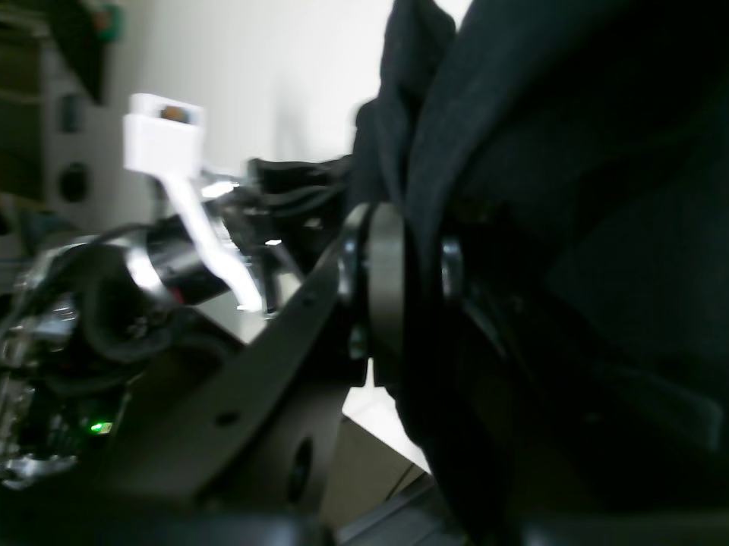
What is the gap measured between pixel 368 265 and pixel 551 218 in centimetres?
13.2

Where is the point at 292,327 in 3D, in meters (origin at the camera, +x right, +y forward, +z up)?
(-0.013, 0.080, -0.010)

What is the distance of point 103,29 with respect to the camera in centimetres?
74.9

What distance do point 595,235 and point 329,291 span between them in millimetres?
142

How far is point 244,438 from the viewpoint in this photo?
5.6 centimetres

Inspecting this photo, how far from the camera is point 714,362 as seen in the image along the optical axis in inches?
5.82

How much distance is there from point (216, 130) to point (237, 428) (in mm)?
489

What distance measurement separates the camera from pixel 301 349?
7.3 cm

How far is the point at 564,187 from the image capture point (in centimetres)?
18.6

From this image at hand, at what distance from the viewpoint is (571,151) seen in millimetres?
181

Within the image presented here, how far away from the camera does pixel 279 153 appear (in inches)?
15.88

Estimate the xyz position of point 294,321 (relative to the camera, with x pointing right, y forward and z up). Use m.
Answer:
(-0.013, 0.082, -0.009)

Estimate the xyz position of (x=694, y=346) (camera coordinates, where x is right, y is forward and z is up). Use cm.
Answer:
(13.1, 15.1, -2.9)

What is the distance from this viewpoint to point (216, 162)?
492 mm

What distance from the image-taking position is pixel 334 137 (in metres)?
0.347
